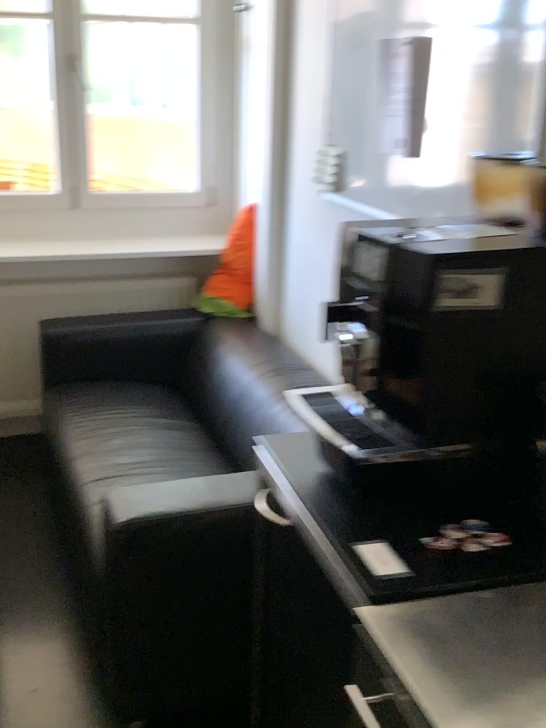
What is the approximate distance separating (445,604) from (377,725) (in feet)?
0.65

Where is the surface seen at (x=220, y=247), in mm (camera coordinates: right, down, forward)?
(-237, -527, 3856)

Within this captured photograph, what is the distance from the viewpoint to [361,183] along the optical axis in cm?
266

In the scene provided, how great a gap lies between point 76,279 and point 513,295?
8.83 ft

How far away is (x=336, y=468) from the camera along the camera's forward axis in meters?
1.53

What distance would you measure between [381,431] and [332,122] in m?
1.62

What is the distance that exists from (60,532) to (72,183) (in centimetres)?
152

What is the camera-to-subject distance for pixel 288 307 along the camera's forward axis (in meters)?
3.40

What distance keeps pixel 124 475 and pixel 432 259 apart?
146cm

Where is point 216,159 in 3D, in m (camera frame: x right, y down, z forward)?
(-0.26, -0.93, 3.85)

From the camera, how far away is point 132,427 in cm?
295

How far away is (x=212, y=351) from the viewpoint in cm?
317

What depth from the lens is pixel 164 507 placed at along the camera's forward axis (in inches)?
78.1

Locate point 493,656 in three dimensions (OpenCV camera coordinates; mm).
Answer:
(279, 371, 1108)

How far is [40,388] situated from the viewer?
3.48 meters

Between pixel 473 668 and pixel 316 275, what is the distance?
2165 mm

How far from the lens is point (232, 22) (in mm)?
3696

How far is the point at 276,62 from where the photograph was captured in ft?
11.0
